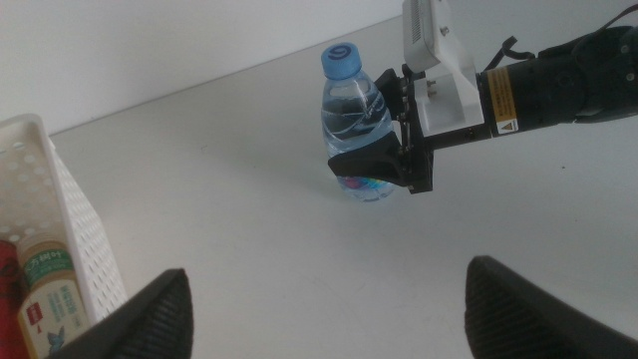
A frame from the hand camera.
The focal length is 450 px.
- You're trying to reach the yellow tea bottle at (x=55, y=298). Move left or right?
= left
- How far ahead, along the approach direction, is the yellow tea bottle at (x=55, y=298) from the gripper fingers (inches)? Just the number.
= 8.4
